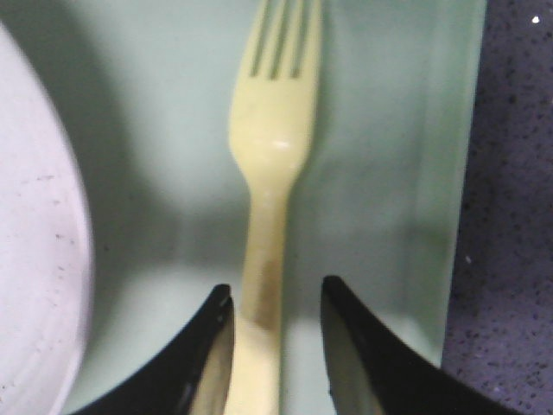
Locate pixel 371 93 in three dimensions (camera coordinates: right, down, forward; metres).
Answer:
(0.030, -0.032, 0.131)

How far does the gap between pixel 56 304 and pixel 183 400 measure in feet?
0.265

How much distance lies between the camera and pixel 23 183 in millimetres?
126

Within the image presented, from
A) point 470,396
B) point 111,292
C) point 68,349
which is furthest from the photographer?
point 111,292

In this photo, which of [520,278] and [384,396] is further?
[520,278]

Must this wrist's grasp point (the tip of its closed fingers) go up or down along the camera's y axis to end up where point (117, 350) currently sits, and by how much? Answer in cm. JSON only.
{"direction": "down", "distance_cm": 2.0}

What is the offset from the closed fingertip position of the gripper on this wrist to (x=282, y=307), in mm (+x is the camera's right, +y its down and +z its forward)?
(0, 5, 28)

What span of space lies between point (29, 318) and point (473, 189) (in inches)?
5.77

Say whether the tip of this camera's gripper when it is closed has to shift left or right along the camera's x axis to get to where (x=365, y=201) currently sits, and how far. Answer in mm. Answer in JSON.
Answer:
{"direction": "right", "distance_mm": 27}

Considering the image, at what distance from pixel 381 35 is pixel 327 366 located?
0.313 ft

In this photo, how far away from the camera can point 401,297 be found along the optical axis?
143mm

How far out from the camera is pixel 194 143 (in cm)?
13.4

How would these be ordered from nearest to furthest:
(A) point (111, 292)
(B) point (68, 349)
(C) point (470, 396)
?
(C) point (470, 396), (B) point (68, 349), (A) point (111, 292)

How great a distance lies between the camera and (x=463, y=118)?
0.134 metres

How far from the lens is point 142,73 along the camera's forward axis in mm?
130

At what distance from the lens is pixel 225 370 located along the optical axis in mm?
92

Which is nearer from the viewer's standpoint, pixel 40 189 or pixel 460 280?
pixel 40 189

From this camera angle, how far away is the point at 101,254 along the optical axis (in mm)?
140

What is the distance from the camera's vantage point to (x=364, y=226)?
139 mm

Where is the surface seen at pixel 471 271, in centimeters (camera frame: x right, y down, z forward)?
(6.7, 2.5, 14.5)

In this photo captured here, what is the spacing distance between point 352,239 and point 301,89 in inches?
2.03

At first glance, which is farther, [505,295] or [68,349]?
[505,295]

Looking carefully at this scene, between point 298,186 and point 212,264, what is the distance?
1.52 inches

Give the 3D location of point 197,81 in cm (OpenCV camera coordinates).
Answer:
(-2.3, -3.5, 13.0)

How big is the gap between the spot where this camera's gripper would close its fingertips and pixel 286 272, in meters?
0.026

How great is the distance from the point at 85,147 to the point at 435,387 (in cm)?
11.7

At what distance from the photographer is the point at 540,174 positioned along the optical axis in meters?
0.139
